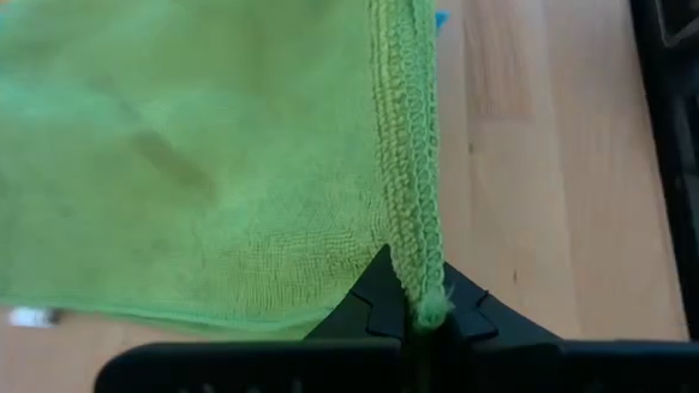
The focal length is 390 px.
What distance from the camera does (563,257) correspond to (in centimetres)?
18.4

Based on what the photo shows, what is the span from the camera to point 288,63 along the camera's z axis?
0.218 meters

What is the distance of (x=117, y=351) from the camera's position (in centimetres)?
20.0

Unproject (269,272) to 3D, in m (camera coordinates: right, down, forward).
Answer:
(-0.038, 0.036, 0.188)

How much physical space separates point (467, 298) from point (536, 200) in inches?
5.67

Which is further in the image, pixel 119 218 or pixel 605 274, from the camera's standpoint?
pixel 119 218

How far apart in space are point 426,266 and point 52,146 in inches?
8.92

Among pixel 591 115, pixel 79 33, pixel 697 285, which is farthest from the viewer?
pixel 79 33

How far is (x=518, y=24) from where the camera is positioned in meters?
0.223

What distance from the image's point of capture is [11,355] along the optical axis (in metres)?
0.206

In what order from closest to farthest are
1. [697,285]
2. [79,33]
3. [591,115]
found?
[697,285], [591,115], [79,33]

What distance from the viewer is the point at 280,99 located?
21.5 cm

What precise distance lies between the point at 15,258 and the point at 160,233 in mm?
79

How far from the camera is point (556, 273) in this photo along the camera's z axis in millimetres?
183

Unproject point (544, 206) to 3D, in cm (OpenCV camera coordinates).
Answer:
(9.9, 0.5, 19.2)

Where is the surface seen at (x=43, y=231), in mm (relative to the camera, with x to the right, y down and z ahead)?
(-161, 18, 211)

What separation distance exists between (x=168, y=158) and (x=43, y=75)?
0.329 ft

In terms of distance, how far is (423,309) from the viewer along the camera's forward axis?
0.075 meters

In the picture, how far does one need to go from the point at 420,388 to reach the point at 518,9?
0.227 meters

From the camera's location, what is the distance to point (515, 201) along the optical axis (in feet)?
0.639

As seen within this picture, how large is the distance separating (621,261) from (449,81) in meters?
0.128

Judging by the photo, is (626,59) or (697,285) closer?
(697,285)

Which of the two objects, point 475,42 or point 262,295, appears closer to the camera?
point 262,295
